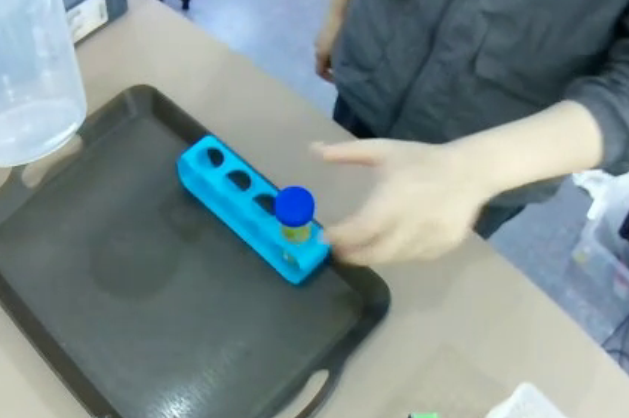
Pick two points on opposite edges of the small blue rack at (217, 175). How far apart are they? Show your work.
Real size ≈ 17.3 cm
Edges: (188, 149), (317, 265)
Apparent size = √((317 − 188)² + (265 − 149)²) = 173 px
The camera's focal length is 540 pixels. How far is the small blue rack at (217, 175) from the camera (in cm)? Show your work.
Distance from the camera = focal length × real size ÷ apparent size = 540 × 17.3 ÷ 173 = 54.0 cm
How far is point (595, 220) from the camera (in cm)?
145.9
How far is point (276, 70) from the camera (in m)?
1.791
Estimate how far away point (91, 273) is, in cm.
53.8
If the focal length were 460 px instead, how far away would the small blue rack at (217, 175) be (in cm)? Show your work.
Distance from the camera = focal length × real size ÷ apparent size = 460 × 17.3 ÷ 173 = 46.0 cm
